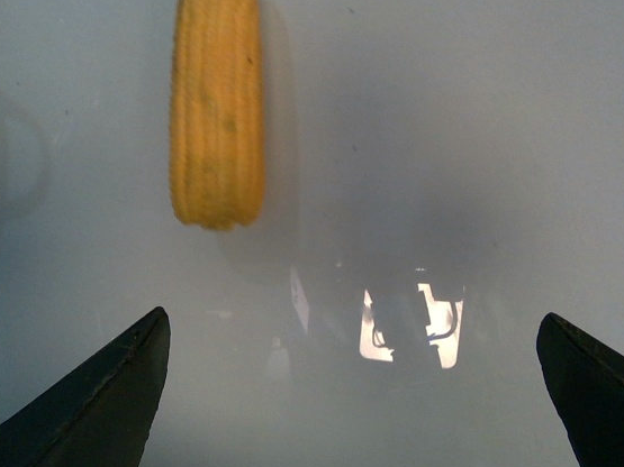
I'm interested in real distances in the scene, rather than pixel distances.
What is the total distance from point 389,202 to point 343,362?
9.8 cm

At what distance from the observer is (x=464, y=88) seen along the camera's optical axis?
0.826 feet

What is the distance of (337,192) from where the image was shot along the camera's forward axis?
263mm

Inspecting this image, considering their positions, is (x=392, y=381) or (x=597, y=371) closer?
(x=597, y=371)

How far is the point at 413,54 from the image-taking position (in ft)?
0.834

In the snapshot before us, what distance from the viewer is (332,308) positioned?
0.874 ft

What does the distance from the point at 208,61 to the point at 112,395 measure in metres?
0.185

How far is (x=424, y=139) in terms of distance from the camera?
0.839 feet

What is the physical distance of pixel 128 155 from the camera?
28.1 cm

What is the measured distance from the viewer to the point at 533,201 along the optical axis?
0.249 meters

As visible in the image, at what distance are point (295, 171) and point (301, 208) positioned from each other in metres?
0.022

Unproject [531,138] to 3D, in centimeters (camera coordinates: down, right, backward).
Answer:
(-5.3, 12.3, -24.8)

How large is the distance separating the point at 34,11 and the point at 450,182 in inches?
11.25

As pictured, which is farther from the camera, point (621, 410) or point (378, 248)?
point (378, 248)

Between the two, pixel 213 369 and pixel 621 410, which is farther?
pixel 213 369

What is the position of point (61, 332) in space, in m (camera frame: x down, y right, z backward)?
(0.065, -0.163, -0.291)

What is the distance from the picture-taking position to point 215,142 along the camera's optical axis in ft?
0.720

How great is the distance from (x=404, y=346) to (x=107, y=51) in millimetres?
259

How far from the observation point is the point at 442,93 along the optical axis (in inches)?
9.97

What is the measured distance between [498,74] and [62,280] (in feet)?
0.969

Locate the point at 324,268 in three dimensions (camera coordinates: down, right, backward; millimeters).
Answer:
(21, 7, -266)
